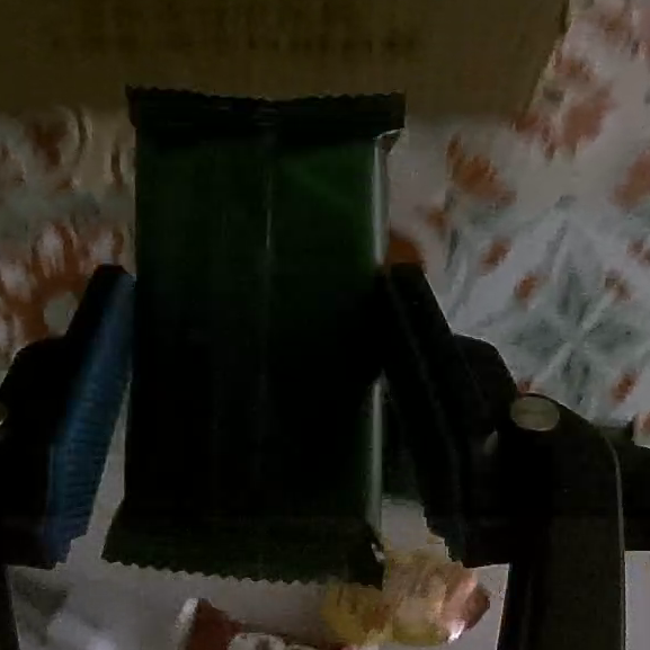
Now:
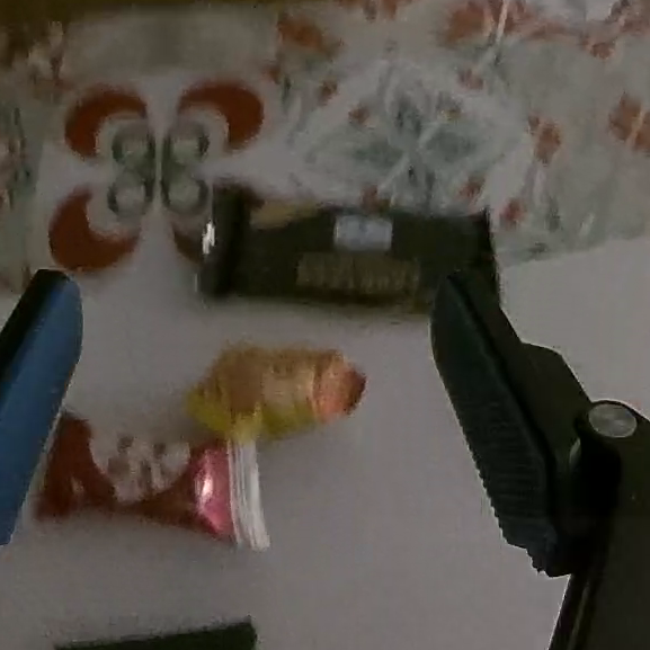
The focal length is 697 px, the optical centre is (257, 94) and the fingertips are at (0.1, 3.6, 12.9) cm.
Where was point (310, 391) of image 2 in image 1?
[438, 610]
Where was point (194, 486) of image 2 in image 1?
out of view
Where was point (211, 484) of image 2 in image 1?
out of view
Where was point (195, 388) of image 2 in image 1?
[332, 599]
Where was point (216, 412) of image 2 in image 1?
[350, 625]
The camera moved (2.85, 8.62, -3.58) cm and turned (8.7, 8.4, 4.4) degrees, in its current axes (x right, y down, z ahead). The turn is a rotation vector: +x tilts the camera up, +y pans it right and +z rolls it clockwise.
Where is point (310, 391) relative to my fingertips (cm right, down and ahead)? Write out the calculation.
In image 1: (438, 610)
Lens distortion: too large to triangulate
Depth by eye ≈ 16.9 cm
Right of the camera ≈ 1.4 cm
Down from the camera ≈ 7.7 cm
From the fingertips = (right, down, depth) - fingertips = (1.4, 7.7, 16.9) - (0.1, 3.6, 12.9) = (1.3, 4.1, 4.0) cm
Between the fingers? no
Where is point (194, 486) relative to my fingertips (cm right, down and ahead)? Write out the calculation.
In image 1: out of view, so can't triangulate
Depth by eye ≈ 15.3 cm
Right of the camera ≈ -1.6 cm
Down from the camera ≈ 9.7 cm
From the fingertips = (right, down, depth) - fingertips = (-1.6, 9.7, 15.3) - (0.1, 3.6, 12.9) = (-1.7, 6.1, 2.4) cm
Between the fingers? no
